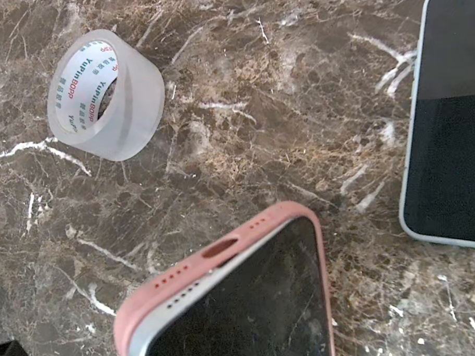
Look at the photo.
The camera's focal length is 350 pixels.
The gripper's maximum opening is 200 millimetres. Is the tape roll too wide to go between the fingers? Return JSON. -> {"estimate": false}
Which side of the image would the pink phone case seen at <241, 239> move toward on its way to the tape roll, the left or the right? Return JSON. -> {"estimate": "left"}
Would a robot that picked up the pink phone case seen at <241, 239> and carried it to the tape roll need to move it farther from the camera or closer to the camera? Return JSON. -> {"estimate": "farther"}
